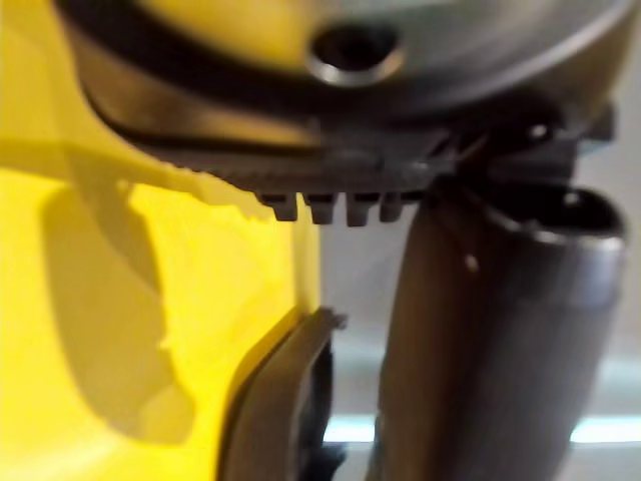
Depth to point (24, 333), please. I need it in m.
About 0.068 meters
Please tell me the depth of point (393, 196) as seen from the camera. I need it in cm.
About 9.5 centimeters
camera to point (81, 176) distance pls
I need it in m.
About 0.082 meters
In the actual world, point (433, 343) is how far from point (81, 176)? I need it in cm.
About 9.9 centimeters
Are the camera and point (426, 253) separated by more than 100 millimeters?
Nope
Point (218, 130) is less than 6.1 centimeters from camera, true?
Yep
